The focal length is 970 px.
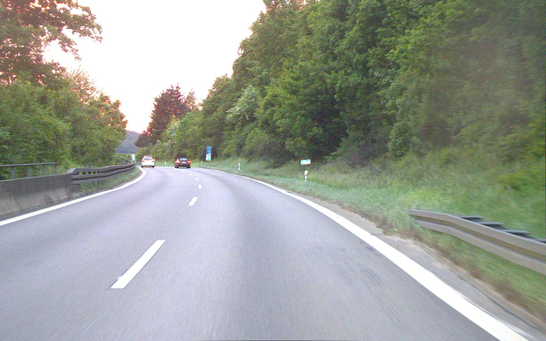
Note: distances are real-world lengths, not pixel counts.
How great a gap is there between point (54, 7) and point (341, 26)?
2617 centimetres

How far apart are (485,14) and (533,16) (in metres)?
1.52

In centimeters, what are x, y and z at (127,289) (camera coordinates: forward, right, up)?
(1131, -167, -141)

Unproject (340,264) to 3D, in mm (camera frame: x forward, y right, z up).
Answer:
(14188, 1014, -1418)

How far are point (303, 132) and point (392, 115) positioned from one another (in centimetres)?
1629

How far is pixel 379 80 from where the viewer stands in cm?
5347

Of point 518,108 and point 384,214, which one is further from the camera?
point 518,108

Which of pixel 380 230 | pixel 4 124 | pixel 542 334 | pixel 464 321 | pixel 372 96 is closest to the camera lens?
pixel 542 334

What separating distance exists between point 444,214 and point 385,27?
3712 centimetres

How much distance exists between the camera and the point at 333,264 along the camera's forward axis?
14258 mm

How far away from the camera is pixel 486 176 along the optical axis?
26.9 m

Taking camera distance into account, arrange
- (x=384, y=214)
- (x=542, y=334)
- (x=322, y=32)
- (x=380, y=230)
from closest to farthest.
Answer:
(x=542, y=334), (x=380, y=230), (x=384, y=214), (x=322, y=32)

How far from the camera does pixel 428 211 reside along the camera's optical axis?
18.7 meters

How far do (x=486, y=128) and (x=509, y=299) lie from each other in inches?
896

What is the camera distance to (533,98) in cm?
2893

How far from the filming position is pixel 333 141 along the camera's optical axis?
224ft

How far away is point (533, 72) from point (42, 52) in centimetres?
2481

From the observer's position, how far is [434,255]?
15.5m

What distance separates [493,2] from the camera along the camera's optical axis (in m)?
28.5

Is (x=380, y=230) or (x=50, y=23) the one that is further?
(x=50, y=23)

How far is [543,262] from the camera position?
9.73 metres

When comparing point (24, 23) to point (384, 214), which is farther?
point (24, 23)

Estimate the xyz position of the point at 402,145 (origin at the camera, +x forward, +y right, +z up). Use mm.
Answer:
(45391, 6109, 975)
